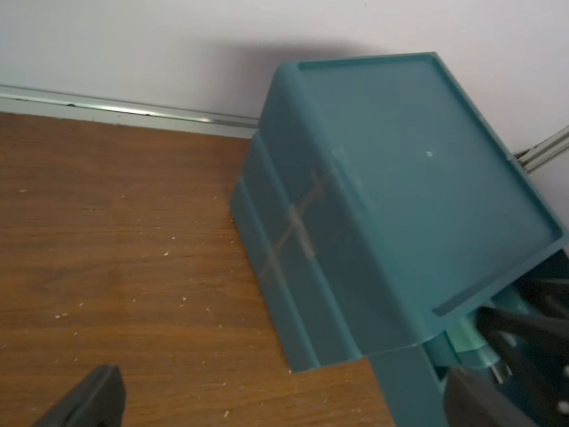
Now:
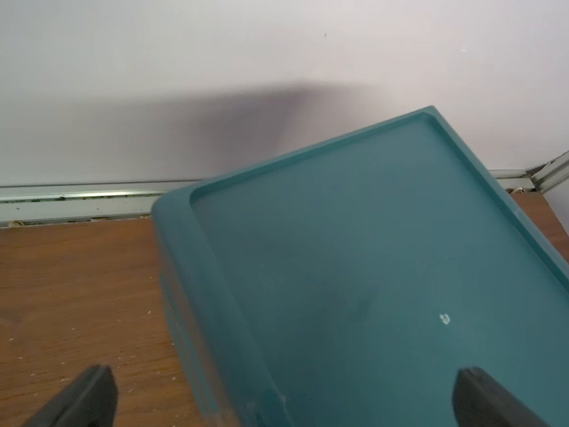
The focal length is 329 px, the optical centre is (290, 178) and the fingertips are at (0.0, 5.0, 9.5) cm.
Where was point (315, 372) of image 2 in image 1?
[358, 154]
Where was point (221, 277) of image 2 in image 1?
[314, 102]
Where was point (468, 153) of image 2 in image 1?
[455, 83]
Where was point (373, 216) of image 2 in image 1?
[392, 101]
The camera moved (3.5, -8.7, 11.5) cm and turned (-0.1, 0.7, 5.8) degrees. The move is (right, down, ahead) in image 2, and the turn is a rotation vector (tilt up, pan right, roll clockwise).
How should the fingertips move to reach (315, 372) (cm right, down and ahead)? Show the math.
Match in image 1: (358, 154)
Lens distortion: small
With the camera's turn undone = (358, 154) rotated by (0.1, -0.7, -5.8) degrees = (351, 147)
Shift in y = 147 - 372 = -225 px
Pixels from centre = 147 - 178 = -31 px
Depth = (focal length × move down - pixels from centre × move ahead) / shift = (329 × (-8.7) - (-31) × 11.5) / (-225) = (-2862.3 - (-356.5)) / (-225) = -2505.8 / (-225) = 11.1 cm
Right of the camera ≈ 0.8 cm
Down from the camera ≈ 6.1 cm
From the fingertips = (right, down, depth) - fingertips = (0.8, 6.1, 11.1) - (0.0, 5.0, 9.5) = (0.8, 1.1, 1.6) cm
Between the fingers? maybe
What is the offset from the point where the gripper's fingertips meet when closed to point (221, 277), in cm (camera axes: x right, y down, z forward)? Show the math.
Match in image 1: (314, 102)
Lens distortion: small, but non-square pixels can throw off triangulation
Depth by eye ≈ 12.2 cm
Right of the camera ≈ -2.6 cm
Down from the camera ≈ 3.4 cm
From the fingertips = (right, down, depth) - fingertips = (-2.6, 3.4, 12.2) - (0.0, 5.0, 9.5) = (-2.6, -1.6, 2.7) cm
Between the fingers? no
